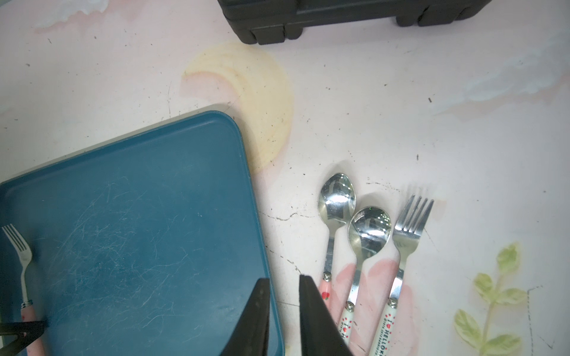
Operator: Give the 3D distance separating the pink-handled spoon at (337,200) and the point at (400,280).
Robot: 3.7 inches
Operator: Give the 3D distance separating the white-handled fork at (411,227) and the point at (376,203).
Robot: 1.5 inches
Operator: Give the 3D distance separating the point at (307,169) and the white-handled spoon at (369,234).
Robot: 3.3 inches
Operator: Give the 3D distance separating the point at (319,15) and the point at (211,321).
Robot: 12.2 inches
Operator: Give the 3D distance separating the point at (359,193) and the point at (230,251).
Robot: 5.9 inches
